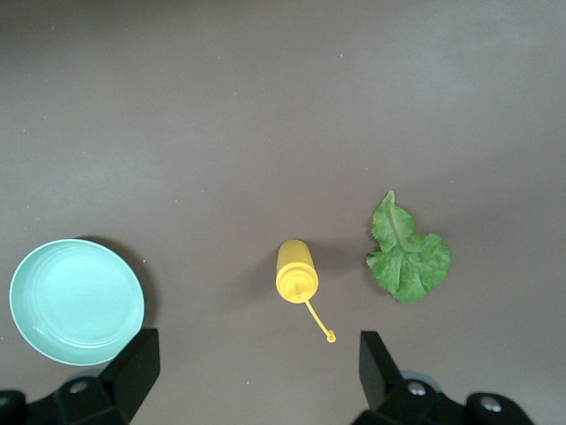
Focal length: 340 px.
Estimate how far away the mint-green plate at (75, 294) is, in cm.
53.3
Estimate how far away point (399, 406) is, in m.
0.096
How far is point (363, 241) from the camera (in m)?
0.522
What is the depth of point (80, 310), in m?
0.527
